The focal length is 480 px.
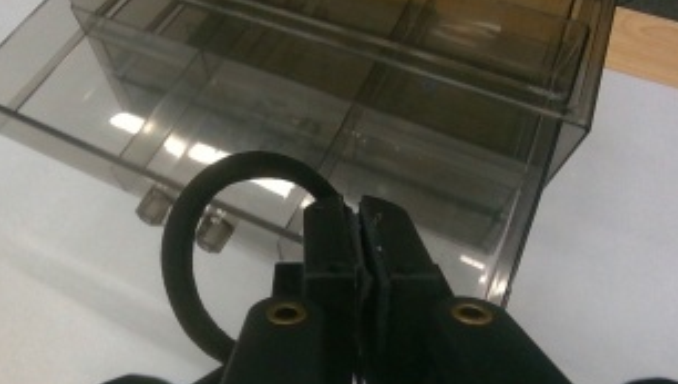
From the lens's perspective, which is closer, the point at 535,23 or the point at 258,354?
the point at 258,354

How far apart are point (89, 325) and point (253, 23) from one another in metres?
0.164

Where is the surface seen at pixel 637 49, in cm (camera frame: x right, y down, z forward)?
(21.7, -10.3, 37.4)

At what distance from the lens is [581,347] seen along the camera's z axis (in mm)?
235

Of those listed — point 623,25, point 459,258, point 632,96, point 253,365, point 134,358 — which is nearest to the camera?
point 253,365

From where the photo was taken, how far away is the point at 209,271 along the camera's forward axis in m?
0.246

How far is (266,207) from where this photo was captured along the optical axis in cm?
26.7

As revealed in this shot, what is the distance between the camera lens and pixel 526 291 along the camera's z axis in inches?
9.81

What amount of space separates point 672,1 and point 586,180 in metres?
1.406

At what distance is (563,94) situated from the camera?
178 mm

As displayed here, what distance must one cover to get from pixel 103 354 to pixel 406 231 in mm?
192

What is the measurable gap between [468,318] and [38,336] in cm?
23.0

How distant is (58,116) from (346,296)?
11.35 inches

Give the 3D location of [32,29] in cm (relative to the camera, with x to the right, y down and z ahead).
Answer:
(-13.4, -7.1, 20.2)

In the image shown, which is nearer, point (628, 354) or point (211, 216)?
point (211, 216)

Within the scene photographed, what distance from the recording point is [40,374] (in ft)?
0.701

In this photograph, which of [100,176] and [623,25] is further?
[623,25]

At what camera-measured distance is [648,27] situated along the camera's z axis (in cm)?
38.7

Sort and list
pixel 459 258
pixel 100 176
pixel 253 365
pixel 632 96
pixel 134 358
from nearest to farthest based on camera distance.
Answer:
pixel 253 365 → pixel 100 176 → pixel 134 358 → pixel 459 258 → pixel 632 96

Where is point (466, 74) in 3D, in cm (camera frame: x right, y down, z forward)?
(4.6, -4.2, 18.1)

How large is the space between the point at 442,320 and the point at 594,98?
13.6cm

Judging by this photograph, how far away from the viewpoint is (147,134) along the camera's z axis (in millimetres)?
289

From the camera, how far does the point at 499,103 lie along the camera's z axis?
0.178m
